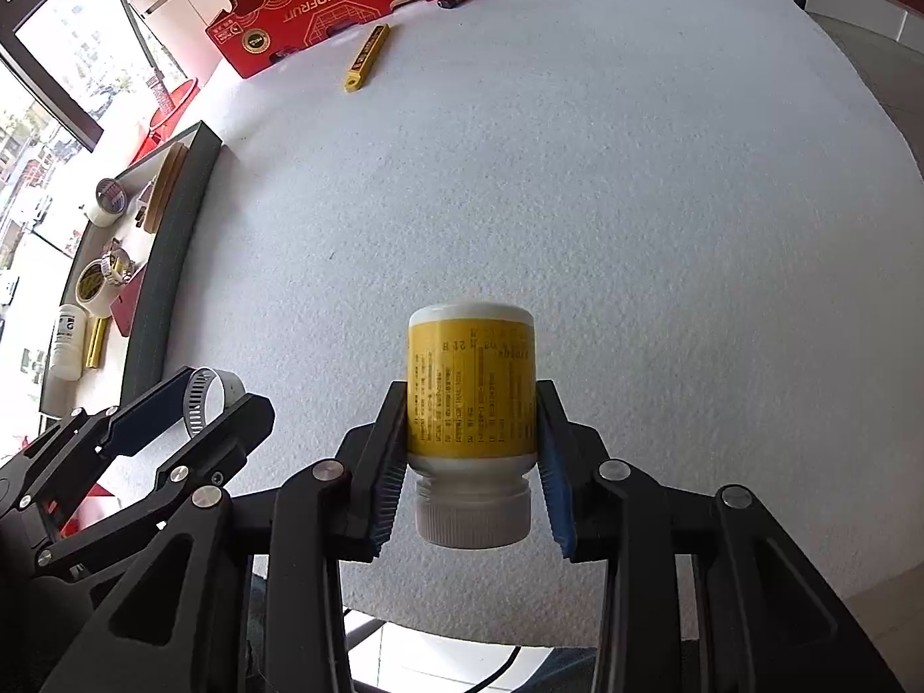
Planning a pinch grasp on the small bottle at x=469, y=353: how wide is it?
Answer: 0.032 m
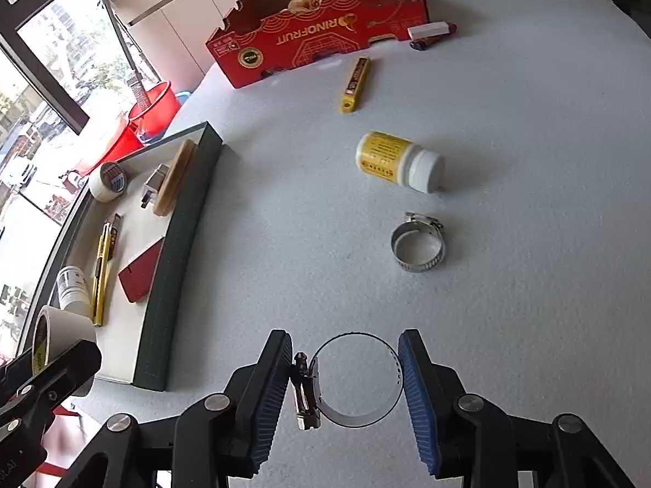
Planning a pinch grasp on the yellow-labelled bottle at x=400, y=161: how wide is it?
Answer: 0.032 m
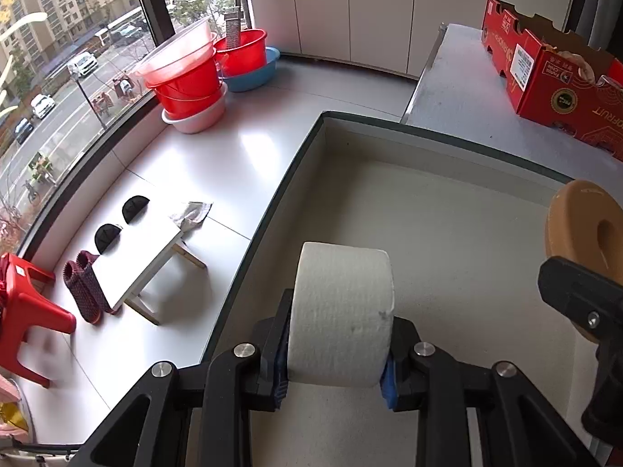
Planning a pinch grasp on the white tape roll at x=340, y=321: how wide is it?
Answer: 0.029 m
